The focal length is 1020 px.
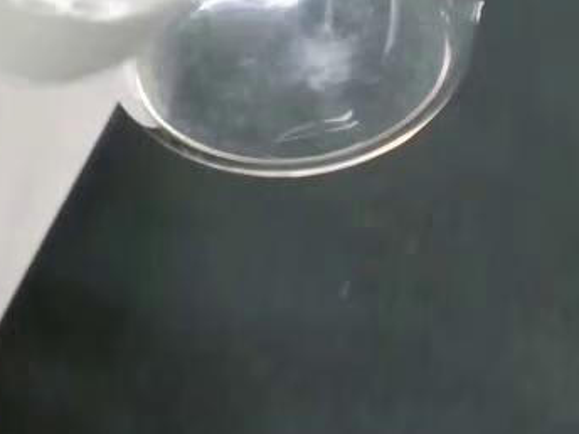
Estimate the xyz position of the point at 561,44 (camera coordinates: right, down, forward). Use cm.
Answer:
(7.3, -4.6, 27.3)

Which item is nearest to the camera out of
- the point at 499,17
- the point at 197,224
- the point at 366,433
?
the point at 366,433

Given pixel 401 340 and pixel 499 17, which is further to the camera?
pixel 499 17

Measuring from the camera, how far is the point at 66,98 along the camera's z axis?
19.0 centimetres

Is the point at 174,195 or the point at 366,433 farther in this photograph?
the point at 174,195

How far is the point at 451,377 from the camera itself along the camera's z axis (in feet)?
0.64

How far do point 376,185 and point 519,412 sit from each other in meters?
0.06

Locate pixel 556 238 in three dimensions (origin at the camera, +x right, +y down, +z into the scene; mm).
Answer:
(58, 5, 223)

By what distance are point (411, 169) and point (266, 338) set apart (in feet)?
0.20

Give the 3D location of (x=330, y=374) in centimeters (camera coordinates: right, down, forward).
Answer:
(0.8, 3.0, 19.5)

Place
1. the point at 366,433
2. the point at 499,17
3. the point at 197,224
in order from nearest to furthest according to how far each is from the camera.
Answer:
the point at 366,433
the point at 197,224
the point at 499,17

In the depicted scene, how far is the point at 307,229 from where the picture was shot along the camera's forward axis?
22.0cm

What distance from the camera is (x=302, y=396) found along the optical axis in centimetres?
19.1

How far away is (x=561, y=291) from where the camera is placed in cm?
21.2

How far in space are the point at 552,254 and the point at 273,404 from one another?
71 mm

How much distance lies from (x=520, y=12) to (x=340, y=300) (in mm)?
118

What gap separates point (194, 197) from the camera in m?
0.22

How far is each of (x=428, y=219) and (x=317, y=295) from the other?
0.111 feet

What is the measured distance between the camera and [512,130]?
0.809ft

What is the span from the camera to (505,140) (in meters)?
0.24

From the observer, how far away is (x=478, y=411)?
0.19 meters
